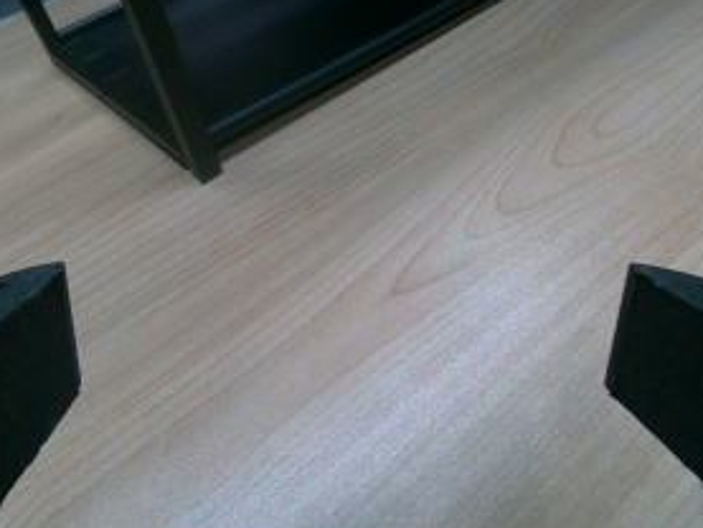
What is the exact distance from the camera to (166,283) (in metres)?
0.127

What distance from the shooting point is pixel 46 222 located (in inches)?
5.93

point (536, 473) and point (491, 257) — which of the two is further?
point (491, 257)

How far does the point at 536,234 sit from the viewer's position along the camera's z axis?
0.406ft

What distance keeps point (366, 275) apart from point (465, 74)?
0.288 feet

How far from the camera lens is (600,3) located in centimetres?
19.6

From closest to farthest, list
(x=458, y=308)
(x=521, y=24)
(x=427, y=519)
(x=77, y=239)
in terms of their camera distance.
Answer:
(x=427, y=519)
(x=458, y=308)
(x=77, y=239)
(x=521, y=24)

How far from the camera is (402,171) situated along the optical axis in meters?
0.145

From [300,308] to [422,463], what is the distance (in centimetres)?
4.1

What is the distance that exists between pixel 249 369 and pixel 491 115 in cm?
9.9

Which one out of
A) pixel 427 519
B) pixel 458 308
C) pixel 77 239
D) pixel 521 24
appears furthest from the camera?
pixel 521 24

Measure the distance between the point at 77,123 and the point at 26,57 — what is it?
99 millimetres

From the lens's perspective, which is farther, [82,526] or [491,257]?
[491,257]

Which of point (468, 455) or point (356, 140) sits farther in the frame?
point (356, 140)

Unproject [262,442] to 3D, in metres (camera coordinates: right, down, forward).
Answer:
(-0.016, 0.031, 0.096)

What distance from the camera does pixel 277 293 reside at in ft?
0.394

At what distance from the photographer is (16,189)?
0.166m

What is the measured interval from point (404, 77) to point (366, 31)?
0.086 ft

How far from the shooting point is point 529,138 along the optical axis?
0.148 m

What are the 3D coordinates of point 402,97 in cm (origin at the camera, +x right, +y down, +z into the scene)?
(1.5, -5.1, 17.1)

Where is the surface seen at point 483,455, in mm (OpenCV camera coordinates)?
(21, 30, 91)

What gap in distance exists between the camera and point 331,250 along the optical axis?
0.420 feet
